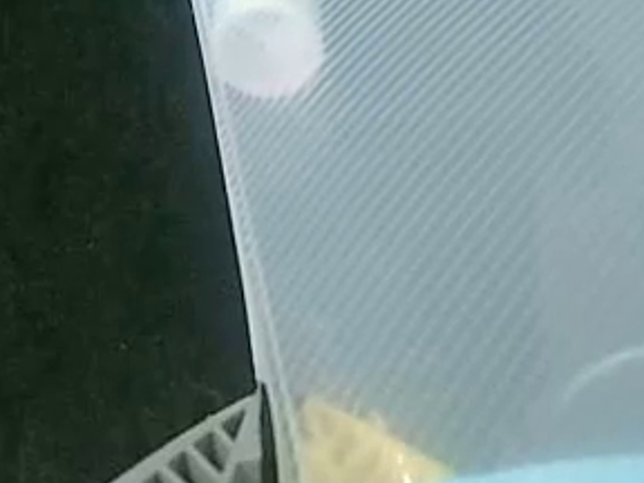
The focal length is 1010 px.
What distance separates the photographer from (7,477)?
0.939ft

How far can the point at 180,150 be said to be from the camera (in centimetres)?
30.0

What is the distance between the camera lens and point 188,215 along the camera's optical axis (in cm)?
29.6

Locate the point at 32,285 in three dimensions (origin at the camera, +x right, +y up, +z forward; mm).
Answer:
(-82, -13, 294)

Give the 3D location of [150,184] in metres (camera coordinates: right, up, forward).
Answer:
(-0.049, 0.016, 0.298)

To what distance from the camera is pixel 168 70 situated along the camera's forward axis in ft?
1.00

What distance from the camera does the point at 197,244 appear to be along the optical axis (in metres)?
0.29

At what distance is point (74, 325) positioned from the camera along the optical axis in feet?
0.96

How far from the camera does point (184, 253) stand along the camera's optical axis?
0.965 feet

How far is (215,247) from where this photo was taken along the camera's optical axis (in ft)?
0.97

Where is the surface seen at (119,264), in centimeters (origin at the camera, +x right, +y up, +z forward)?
(-5.7, -0.7, 29.4)

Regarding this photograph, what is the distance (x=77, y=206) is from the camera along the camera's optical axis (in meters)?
0.30
